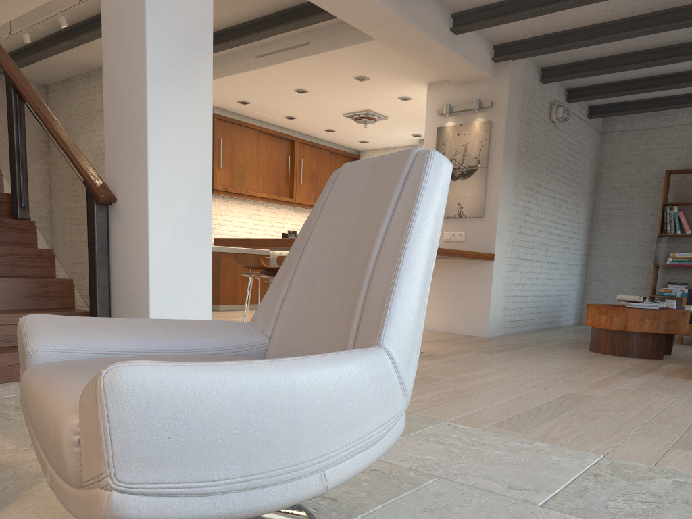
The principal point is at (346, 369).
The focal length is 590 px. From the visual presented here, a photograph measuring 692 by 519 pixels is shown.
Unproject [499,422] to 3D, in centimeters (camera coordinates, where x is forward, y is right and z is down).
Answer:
(280, 73, 25)

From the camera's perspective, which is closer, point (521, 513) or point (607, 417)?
point (521, 513)

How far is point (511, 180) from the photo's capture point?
6.53 metres

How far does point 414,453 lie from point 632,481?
0.77m

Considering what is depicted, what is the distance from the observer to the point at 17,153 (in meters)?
4.03

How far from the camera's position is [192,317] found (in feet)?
11.9

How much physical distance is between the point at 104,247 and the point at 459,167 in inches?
171

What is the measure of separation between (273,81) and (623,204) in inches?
209

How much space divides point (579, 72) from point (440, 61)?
1.81 metres

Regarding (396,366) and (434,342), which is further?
(434,342)

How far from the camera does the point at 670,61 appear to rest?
19.6ft

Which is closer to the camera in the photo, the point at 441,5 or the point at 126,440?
the point at 126,440

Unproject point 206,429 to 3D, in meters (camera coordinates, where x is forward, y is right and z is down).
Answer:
(0.92, -0.22, 0.09)

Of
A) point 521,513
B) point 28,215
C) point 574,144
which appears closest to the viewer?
point 521,513

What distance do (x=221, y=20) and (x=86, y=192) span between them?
10.9ft

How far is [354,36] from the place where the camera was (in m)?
5.66

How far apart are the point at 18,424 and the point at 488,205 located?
5.35 metres

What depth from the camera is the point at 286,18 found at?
554 centimetres

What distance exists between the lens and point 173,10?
3246 mm

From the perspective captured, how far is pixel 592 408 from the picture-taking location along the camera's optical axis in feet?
10.4

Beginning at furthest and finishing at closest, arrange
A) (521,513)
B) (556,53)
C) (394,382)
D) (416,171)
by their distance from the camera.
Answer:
1. (556,53)
2. (521,513)
3. (416,171)
4. (394,382)

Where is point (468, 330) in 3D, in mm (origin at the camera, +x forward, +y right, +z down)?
(6739, 1403, -441)

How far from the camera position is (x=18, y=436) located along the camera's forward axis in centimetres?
225
